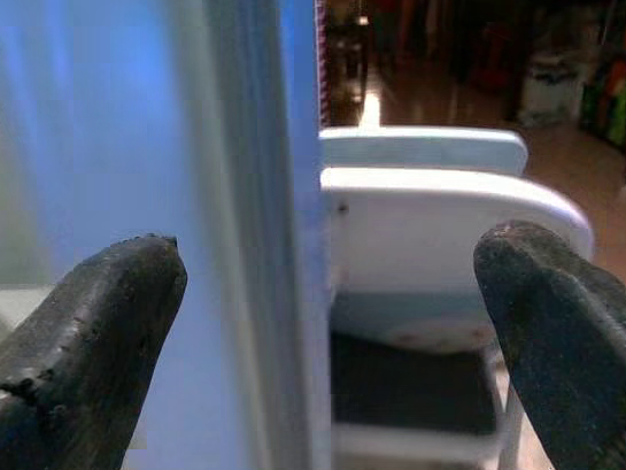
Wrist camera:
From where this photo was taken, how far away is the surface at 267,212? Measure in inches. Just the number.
7.5
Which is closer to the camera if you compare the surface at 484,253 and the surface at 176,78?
surface at 484,253
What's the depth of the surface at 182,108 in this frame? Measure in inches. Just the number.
6.5
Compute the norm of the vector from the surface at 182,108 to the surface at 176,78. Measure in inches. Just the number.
0.4
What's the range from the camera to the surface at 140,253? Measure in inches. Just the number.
3.3
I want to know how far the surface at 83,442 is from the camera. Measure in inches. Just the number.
2.4
